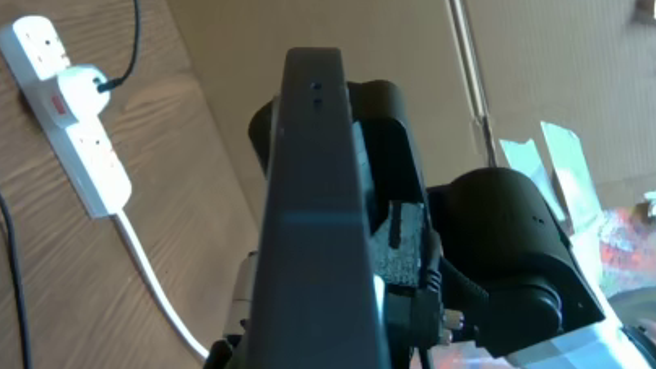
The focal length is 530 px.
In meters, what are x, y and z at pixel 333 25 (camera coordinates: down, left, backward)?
(-0.250, -0.008, -0.820)

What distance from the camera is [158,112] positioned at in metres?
0.719

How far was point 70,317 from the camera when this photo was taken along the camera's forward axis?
476 millimetres

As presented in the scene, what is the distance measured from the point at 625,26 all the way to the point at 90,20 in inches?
29.64

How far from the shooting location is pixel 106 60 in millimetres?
622

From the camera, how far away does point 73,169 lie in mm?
510

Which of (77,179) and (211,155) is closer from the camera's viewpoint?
(77,179)

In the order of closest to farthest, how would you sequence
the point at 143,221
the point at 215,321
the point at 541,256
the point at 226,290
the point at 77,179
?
1. the point at 541,256
2. the point at 77,179
3. the point at 143,221
4. the point at 215,321
5. the point at 226,290

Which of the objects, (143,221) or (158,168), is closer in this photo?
(143,221)

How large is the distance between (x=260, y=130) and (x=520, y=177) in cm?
14.0

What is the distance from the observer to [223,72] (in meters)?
0.870

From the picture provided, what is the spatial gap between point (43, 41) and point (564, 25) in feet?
2.324

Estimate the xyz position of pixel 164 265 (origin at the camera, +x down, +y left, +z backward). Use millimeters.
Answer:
(100, 202, -649)

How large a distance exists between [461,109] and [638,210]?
36.0cm

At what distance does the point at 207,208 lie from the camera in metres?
0.796

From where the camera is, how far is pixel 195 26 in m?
0.844

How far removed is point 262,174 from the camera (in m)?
0.936

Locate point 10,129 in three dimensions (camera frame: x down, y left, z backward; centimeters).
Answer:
(-4.9, 28.2, -45.5)

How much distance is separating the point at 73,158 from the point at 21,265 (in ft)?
0.383

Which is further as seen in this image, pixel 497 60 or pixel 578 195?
pixel 578 195

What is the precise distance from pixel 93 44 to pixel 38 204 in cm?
22.8

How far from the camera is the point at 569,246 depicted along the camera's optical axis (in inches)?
9.97

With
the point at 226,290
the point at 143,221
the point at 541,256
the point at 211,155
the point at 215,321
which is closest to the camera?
the point at 541,256
